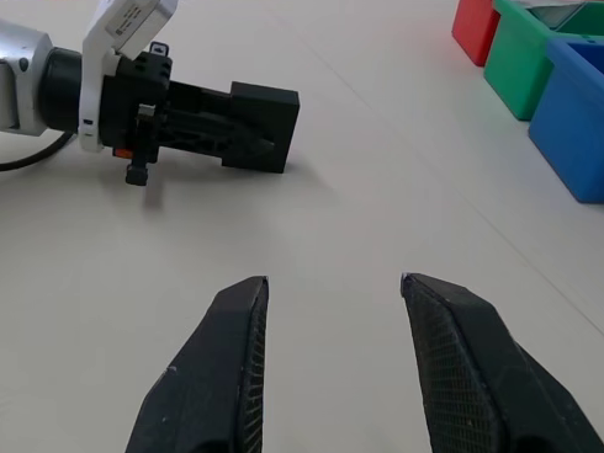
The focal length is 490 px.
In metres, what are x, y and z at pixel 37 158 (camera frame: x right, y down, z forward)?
(-0.177, -0.046, 0.321)

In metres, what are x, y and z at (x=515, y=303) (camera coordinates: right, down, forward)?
(0.123, 0.044, 0.279)

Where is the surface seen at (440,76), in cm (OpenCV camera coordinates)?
(14.4, -15.5, 51.4)

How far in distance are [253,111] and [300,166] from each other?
0.06 m

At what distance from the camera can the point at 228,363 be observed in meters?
0.07

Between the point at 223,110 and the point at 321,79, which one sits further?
the point at 321,79

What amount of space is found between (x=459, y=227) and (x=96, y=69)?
0.24 metres

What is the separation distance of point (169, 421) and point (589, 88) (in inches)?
14.79

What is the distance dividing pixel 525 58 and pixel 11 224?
428 mm

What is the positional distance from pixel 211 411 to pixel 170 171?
28.9cm

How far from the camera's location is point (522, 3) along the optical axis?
1.571 feet

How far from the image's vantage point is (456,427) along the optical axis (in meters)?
0.07

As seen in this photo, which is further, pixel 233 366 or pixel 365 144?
pixel 365 144

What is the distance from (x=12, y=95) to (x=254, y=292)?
0.863 ft

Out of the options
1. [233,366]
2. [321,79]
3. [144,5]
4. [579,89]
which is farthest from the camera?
[321,79]

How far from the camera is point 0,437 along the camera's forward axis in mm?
187

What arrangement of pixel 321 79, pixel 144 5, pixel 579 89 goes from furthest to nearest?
pixel 321 79 > pixel 579 89 > pixel 144 5

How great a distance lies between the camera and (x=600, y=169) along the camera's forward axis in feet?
1.12

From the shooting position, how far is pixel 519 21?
0.45 m

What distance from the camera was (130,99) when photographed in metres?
0.28

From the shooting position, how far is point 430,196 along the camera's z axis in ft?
1.15

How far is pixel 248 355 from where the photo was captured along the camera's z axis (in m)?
0.07

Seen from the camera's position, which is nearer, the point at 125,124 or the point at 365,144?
the point at 125,124
